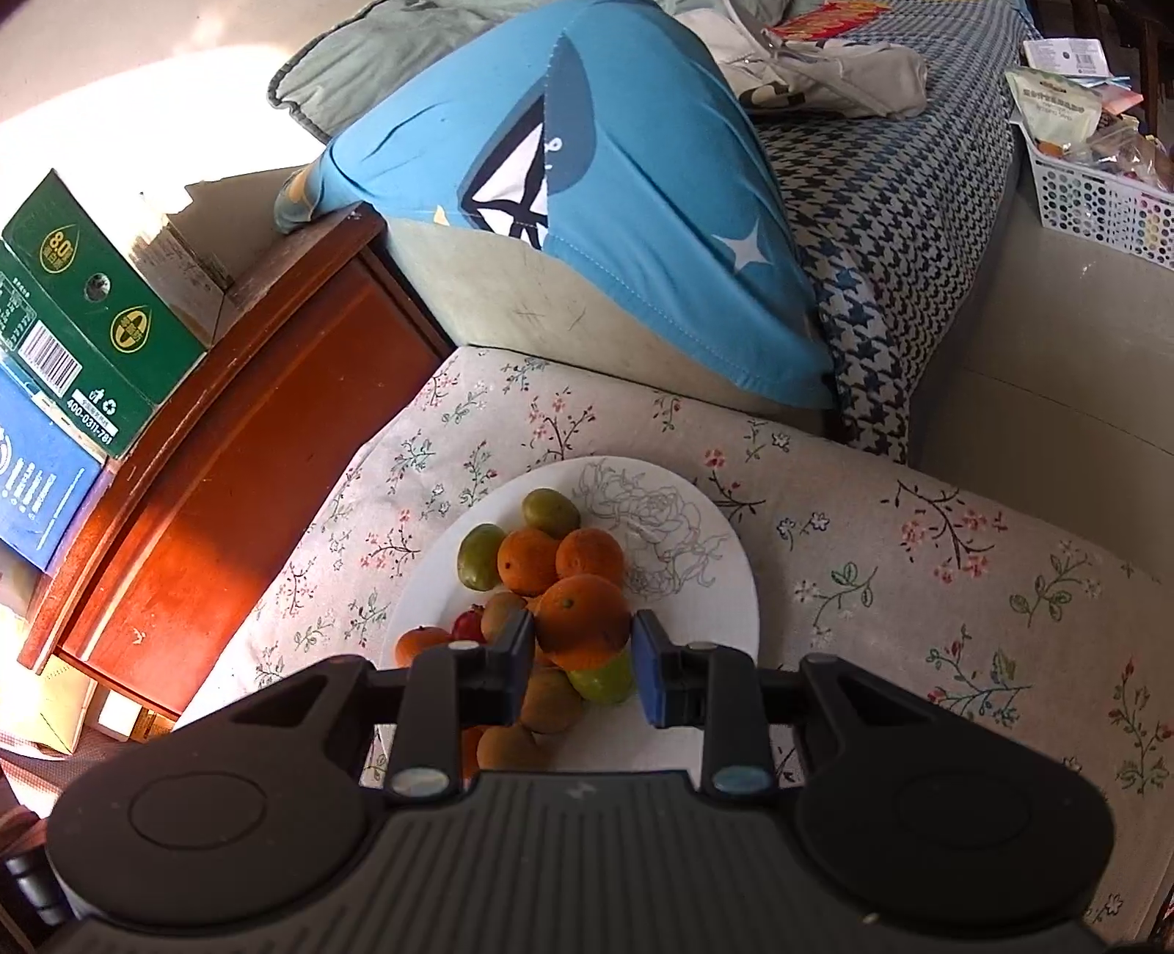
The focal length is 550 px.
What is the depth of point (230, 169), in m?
0.55
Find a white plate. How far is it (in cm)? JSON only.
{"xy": [687, 558], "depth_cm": 23.6}
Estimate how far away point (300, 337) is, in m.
0.38
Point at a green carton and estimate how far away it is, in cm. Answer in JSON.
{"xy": [132, 316], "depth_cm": 26.3}
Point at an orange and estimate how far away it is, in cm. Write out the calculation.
Location: (585, 551)
Edges: (557, 550), (624, 559)
Apparent size = √((624 - 557)² + (559 - 550)²) = 68 px
Real size ≈ 3.0 cm
Distance from the camera = focal length · real size / apparent size = 550 · 3.0 / 68 = 24.3 cm
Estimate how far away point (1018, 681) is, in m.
0.14
